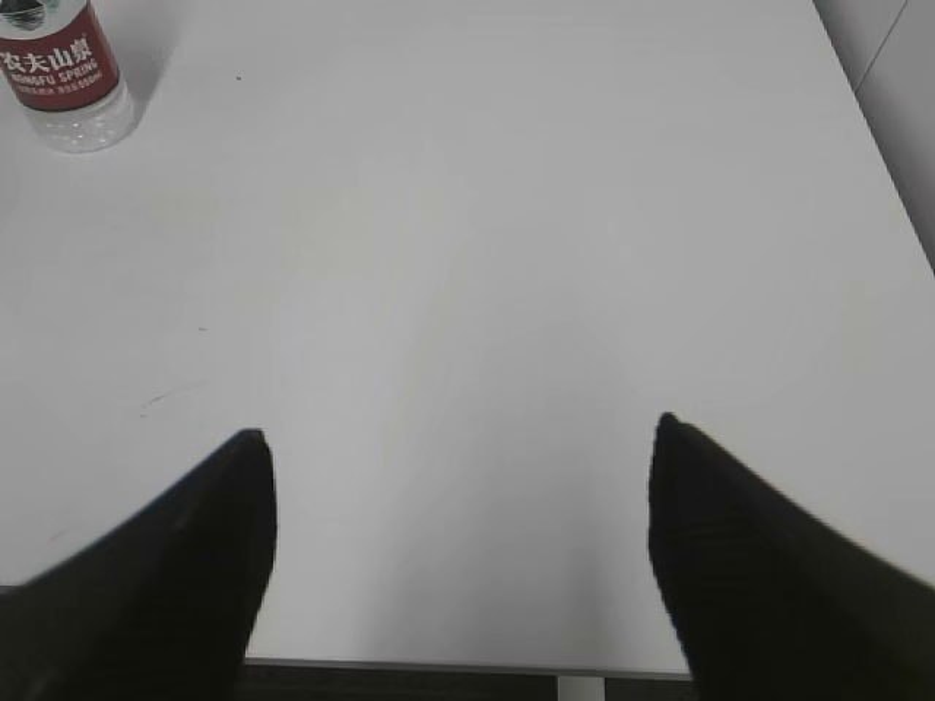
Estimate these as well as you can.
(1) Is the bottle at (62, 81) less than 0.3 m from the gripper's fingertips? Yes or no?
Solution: No
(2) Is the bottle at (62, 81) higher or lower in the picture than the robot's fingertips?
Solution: Higher
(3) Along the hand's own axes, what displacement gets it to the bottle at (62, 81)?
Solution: Left: 0.215 m / up: 0.030 m / forward: 0.326 m
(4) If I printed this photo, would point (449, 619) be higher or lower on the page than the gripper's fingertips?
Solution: Lower
